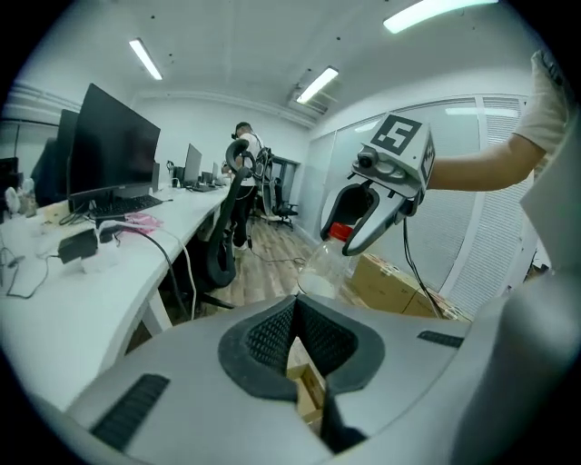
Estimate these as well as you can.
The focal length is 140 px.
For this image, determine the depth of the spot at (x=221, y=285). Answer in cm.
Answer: roughly 65.6 cm
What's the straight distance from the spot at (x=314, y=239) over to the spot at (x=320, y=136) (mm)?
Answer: roughly 2508 mm
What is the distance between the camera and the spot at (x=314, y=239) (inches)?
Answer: roughly 115.3 in
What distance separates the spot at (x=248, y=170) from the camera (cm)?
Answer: roughly 53.7 cm
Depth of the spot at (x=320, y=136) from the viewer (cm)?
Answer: roughly 297.7 cm
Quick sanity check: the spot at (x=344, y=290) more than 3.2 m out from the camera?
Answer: nope
